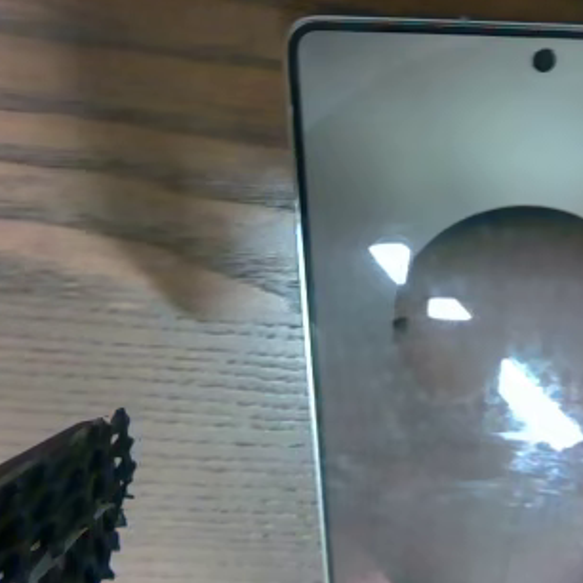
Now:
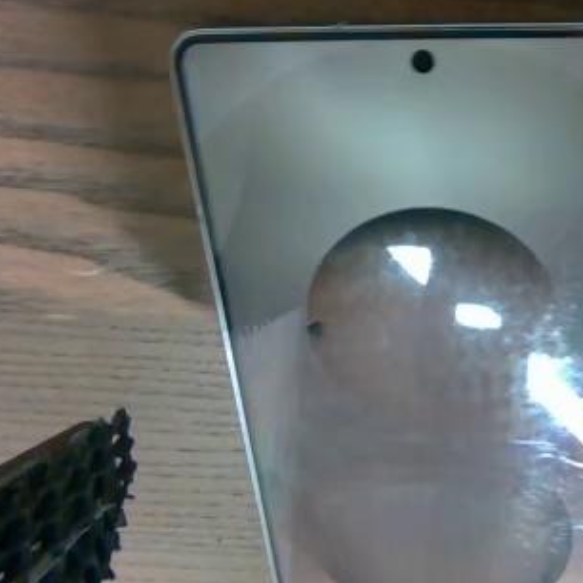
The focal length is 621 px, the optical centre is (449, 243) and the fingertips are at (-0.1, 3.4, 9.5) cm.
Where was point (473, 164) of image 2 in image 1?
[580, 165]
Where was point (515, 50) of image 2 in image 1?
out of view
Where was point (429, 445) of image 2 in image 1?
[502, 442]
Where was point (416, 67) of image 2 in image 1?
[536, 65]
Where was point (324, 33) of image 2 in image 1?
[448, 26]
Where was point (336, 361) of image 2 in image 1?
[418, 356]
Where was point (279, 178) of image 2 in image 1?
[383, 170]
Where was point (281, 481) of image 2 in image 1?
[345, 476]
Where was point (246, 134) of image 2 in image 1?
[355, 124]
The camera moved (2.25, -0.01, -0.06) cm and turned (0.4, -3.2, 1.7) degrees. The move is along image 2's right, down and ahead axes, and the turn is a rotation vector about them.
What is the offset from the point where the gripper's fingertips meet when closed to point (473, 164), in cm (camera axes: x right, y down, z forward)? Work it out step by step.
Same point in image 1: (580, 165)
Lens distortion: small
Corrected for the turn = (580, 165) rotated by (-0.4, 3.2, -1.7) degrees = (614, 164)
Disparity in x = 614 − 473 = 141 px
Pixels from centre = 614 − 449 = 165 px
Depth = (focal length × move right − pixels from centre × move ahead) / disparity = (621 × 2.25 − 165 × (-0.06)) / 141 = (1397.25 − (-9.9)) / 141 = 1407.15 / 141 = 10.0 cm
Right of the camera = (x − centre x) × depth / focal length = (473 − 449) × 10.0 / 621 = 0.4 cm
Down from the camera = (y − centre y) × depth / focal length = (164 − 243) × 10.0 / 621 = -1.3 cm
From the fingertips = (right, down, depth) − fingertips = (0.4, -1.3, 10.0) − (-0.1, 3.4, 9.5) = (0.5, -4.7, 0.5) cm
Between the fingers? no
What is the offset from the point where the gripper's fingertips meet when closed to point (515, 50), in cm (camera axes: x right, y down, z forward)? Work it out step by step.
Same point in image 1: out of view, so can't triangulate
Depth by eye ≈ 9.2 cm
Right of the camera = (x − centre x) × depth / focal length = (515 − 449) × 9.2 / 621 = 1.0 cm
Down from the camera = (y − centre y) × depth / focal length = (50 − 243) × 9.2 / 621 = -2.9 cm
From the fingertips = (right, down, depth) − fingertips = (1.0, -2.9, 9.2) − (-0.1, 3.4, 9.5) = (1.1, -6.3, -0.3) cm
Between the fingers? no
